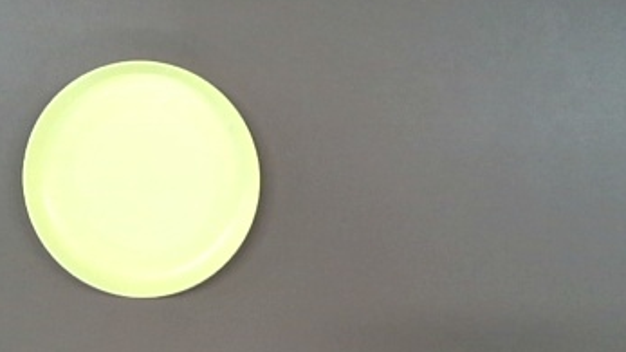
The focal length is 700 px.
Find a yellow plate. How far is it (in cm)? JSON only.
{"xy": [141, 165], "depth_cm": 55.9}
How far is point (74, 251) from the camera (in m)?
0.563
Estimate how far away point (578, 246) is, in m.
0.585
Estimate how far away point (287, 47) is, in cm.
55.5
